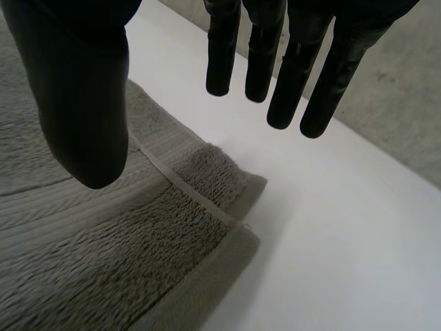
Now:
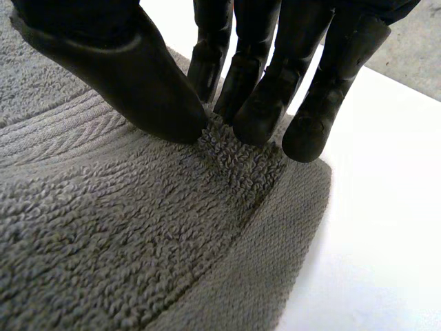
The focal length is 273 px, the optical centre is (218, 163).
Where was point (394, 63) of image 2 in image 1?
[348, 113]
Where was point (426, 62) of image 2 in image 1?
[373, 116]
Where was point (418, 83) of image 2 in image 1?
[366, 132]
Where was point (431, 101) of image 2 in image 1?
[373, 150]
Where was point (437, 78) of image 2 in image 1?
[380, 131]
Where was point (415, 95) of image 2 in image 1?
[362, 143]
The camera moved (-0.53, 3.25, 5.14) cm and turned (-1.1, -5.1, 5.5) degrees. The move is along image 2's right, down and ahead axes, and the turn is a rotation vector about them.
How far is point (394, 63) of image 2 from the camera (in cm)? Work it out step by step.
Match in image 1: (348, 113)
Lens distortion: small
With the camera's turn undone = (348, 113) rotated by (1.1, 5.1, -5.5) degrees = (374, 91)
Disparity in y = 91 - 63 = 28 px
Pixels from centre = 91 - 163 = -72 px
Depth = (focal length * move down - pixels from centre * move ahead) / disparity = (273 * 3.25 - (-72) * 5.14) / 28 = (887.25 - (-370.08)) / 28 = 1257.33 / 28 = 44.9 cm
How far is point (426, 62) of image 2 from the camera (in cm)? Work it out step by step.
Match in image 1: (373, 116)
Lens distortion: small
With the camera's turn undone = (373, 116) rotated by (1.1, 5.1, -5.5) degrees = (402, 91)
Disparity in y = 91 - 62 = 29 px
Pixels from centre = 91 - 163 = -72 px
Depth = (focal length * move down - pixels from centre * move ahead) / disparity = (273 * 3.25 - (-72) * 5.14) / 29 = (887.25 - (-370.08)) / 29 = 1257.33 / 29 = 43.4 cm
